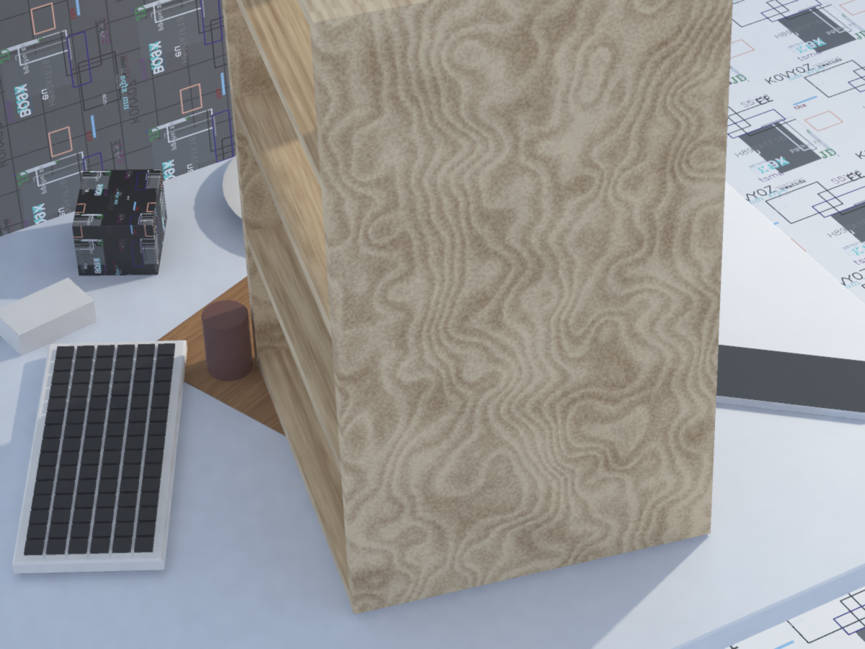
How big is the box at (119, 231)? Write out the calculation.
Actual span ≈ 11.0 cm
Opposite edges: (118, 169), (120, 275)
Span in pixels = √((120 - 118)² + (275 - 169)²) = 106 px
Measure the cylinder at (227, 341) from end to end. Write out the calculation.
Actual span ≈ 7.6 cm
Opposite edges: (223, 300), (231, 381)
Span in pixels = √((231 - 223)² + (381 - 300)²) = 81 px
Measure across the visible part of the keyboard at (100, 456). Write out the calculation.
Actual span ≈ 13.3 cm
Opposite edges: (31, 449), (175, 464)
Span in pixels = √((175 - 31)² + (464 - 449)²) = 145 px
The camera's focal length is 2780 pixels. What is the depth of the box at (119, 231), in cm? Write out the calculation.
Depth = focal length × actual span / span in pixels = 2780 × 11.0 / 106 = 288.5 cm
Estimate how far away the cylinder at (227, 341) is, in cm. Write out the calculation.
Depth = focal length × actual span / span in pixels = 2780 × 7.6 / 81 = 260.8 cm
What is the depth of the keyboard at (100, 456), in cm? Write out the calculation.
Depth = focal length × actual span / span in pixels = 2780 × 13.3 / 145 = 255.0 cm
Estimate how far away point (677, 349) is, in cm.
227.0
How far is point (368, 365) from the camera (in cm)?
218.6
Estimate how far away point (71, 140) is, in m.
2.977
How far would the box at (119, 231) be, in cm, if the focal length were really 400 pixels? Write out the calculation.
Depth = focal length × actual span / span in pixels = 400 × 11.0 / 106 = 41.5 cm
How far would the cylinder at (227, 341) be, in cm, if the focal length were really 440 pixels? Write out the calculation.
Depth = focal length × actual span / span in pixels = 440 × 7.6 / 81 = 41.3 cm
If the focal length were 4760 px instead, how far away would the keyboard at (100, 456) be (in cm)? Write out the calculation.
Depth = focal length × actual span / span in pixels = 4760 × 13.3 / 145 = 436.6 cm
